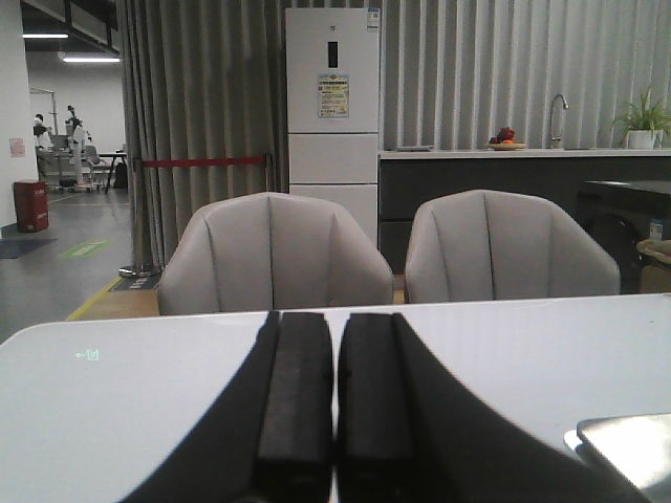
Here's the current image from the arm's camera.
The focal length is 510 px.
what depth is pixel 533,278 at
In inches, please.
~47.9 in

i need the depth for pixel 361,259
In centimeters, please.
~111.7 cm

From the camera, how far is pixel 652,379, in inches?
~24.8 in

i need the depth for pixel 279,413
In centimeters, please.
~7.9 cm

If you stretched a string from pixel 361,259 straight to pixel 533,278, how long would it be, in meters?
~0.425 m

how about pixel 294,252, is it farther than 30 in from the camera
yes

